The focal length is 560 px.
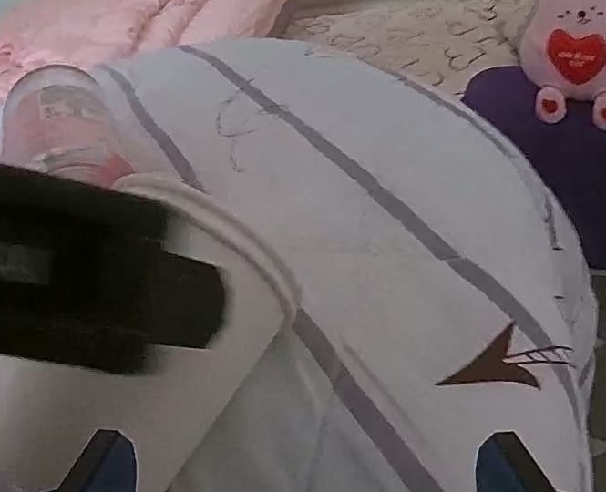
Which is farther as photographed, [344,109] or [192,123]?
[192,123]

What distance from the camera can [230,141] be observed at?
290 millimetres

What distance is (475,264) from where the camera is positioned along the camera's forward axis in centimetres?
19.5

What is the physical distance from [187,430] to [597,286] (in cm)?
52.4

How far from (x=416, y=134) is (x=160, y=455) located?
181 mm

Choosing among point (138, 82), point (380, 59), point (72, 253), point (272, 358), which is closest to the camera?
point (72, 253)

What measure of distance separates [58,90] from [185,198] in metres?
0.16

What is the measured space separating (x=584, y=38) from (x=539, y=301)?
355mm

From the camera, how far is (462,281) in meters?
0.19

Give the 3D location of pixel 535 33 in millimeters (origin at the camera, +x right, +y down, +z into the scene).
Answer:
(213, -201, 465)

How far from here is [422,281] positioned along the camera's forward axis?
0.19 meters

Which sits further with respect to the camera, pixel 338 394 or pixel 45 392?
pixel 338 394

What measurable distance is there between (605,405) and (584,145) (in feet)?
0.79

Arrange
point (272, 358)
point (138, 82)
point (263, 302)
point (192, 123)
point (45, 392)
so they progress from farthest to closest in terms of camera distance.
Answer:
point (138, 82), point (192, 123), point (272, 358), point (263, 302), point (45, 392)

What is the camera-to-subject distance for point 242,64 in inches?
14.15

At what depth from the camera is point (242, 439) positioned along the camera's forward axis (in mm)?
166

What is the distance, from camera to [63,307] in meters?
0.07

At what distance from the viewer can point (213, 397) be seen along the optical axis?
0.16m

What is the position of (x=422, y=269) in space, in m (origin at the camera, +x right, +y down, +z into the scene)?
(0.042, 0.008, 0.198)

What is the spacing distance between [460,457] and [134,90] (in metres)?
0.33

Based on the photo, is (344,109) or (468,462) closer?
(468,462)

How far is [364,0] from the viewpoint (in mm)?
1811

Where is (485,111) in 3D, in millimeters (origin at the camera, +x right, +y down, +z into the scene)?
(176, -133, 518)
